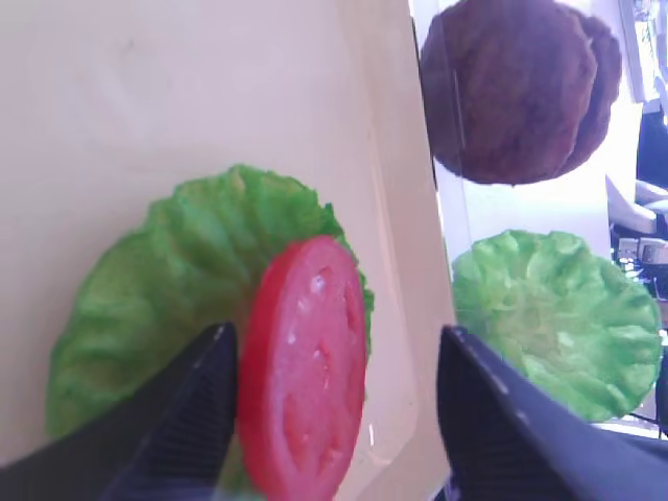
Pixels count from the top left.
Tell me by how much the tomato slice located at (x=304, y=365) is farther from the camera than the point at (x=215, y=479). 2.7 centimetres
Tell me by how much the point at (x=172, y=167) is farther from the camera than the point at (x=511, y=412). 8.4 centimetres
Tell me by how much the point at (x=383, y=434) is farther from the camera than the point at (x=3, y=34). 12.6 centimetres
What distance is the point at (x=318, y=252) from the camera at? 14.1 centimetres
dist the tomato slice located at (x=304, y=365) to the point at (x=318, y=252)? 3.1 centimetres
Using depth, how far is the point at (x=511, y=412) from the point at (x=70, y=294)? 11.6 centimetres
